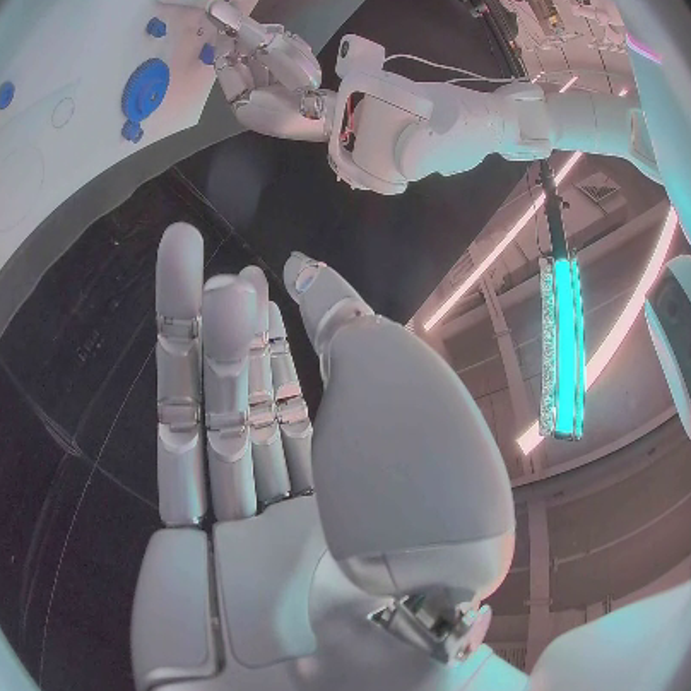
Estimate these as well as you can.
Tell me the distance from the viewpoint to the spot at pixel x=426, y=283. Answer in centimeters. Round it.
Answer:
It's roughly 130 centimeters from the lens.
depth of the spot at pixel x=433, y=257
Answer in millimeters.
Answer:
About 1230 millimeters.
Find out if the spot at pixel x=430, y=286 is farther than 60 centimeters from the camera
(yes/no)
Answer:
yes
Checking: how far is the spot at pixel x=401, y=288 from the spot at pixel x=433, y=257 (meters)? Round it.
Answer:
roughly 0.24 meters
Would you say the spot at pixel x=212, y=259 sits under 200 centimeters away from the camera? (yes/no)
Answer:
yes
